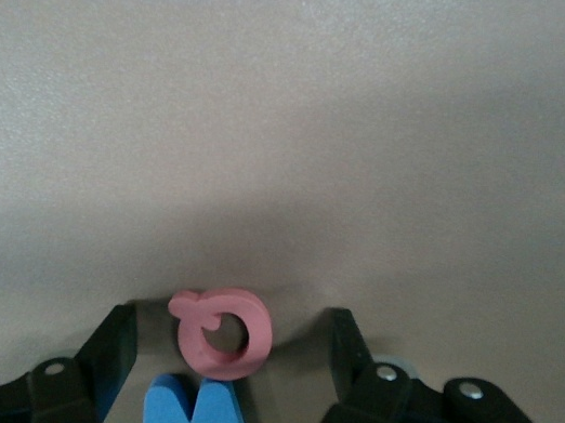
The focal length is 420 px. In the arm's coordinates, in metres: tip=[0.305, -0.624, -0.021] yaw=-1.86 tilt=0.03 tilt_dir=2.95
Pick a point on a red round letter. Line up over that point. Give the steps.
Red round letter: at (223, 333)
Going straight down, the gripper lands at: (232, 336)
Error right in the picture ≈ -0.002 m
Error up in the picture ≈ 0.008 m
Picture right, in the arm's axes = (cos(yaw), sin(yaw)) = (cos(-1.86), sin(-1.86)) = (-0.285, -0.958)
Picture up, in the arm's axes = (-sin(yaw), cos(yaw)) = (0.958, -0.285)
Move = error right · picture right + error up · picture up = -0.002 · (-0.285, -0.958) + 0.008 · (0.958, -0.285) = (0.008, 0.000) m
New position = tip + move = (0.305, -0.624) + (0.008, 0.000) = (0.313, -0.624) m
Length of the move = √(0.008² + 0.000²) = 0.008 m
Already lined up (within 0.02 m)? 0.008 < 0.02, so yes
